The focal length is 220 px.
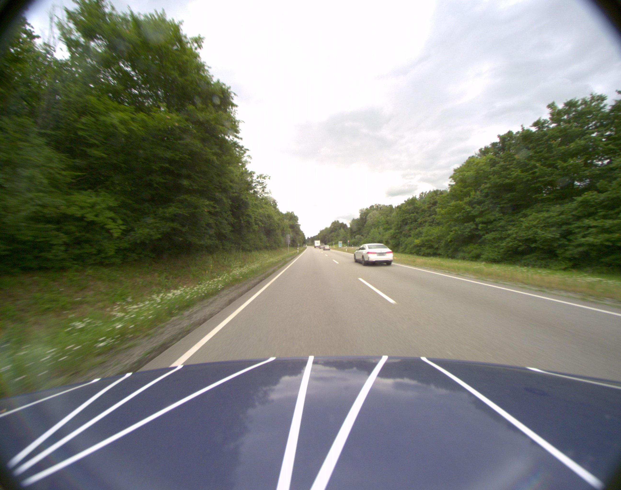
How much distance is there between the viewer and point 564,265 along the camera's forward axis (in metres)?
13.8

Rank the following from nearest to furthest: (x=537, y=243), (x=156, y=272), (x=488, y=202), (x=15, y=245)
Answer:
1. (x=15, y=245)
2. (x=156, y=272)
3. (x=537, y=243)
4. (x=488, y=202)

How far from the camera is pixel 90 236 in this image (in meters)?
7.02

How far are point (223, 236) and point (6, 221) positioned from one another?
13553mm

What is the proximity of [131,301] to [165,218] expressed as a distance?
3338mm

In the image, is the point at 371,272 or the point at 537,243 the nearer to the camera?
the point at 371,272

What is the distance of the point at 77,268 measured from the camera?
269 inches

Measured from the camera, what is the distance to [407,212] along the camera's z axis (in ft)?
141

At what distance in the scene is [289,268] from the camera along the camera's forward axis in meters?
15.6

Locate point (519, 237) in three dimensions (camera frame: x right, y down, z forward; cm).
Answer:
(1545, -73, 1622)

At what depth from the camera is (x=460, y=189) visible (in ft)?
78.4

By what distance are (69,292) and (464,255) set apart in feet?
90.7

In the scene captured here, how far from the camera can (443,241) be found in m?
26.8

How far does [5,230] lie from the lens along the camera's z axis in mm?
4777

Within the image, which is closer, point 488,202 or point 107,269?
point 107,269

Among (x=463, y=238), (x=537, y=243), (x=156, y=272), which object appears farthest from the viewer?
(x=463, y=238)

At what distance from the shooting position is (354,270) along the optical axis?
1320 cm

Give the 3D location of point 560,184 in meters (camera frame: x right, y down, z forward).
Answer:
(18.12, -4.61, 15.86)

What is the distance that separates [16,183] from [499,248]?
89.3ft

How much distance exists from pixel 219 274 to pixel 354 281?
7943 mm

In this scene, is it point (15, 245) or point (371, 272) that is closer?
point (15, 245)

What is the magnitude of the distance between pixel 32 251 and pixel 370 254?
13.3 meters

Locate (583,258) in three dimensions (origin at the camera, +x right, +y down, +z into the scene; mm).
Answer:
(16497, 652, 13240)
